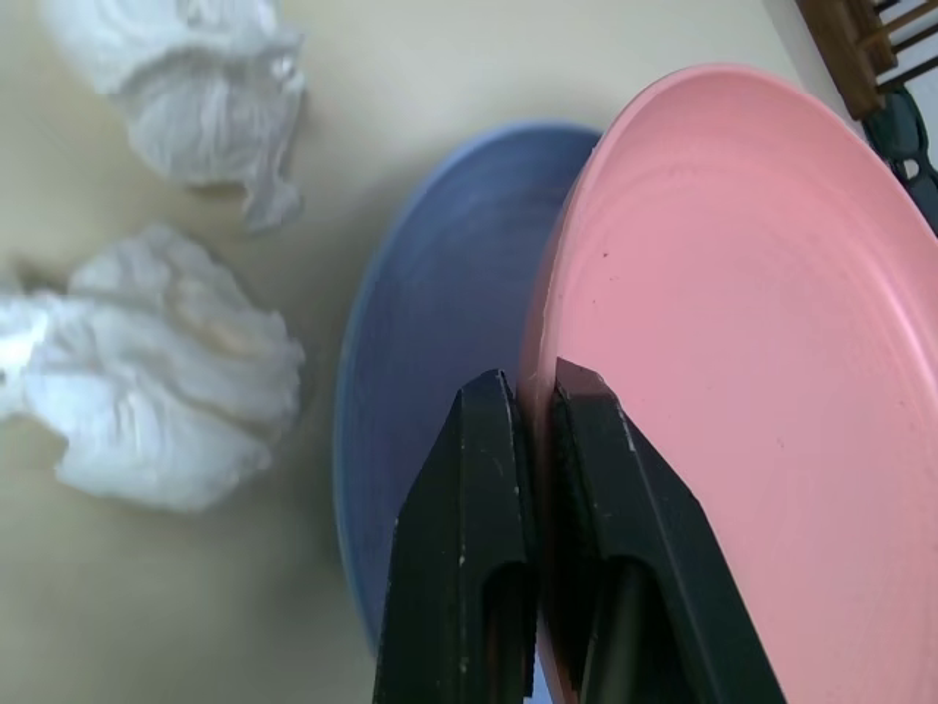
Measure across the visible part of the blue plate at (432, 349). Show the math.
Physical size ≈ 12.5 cm
Endpoints: (351, 585), (508, 129)
Size in pixels = sqrt((508 - 351)^2 + (585 - 129)^2) = 482 px
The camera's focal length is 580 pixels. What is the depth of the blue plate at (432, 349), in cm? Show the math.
Distance = focal length * physical size / size in pixels = 580 * 12.5 / 482 = 15.0 cm
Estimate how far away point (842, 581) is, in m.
0.153
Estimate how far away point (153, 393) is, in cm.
10.7
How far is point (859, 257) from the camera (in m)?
0.192
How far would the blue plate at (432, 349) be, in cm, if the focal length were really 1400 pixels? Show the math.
Distance = focal length * physical size / size in pixels = 1400 * 12.5 / 482 = 36.3 cm
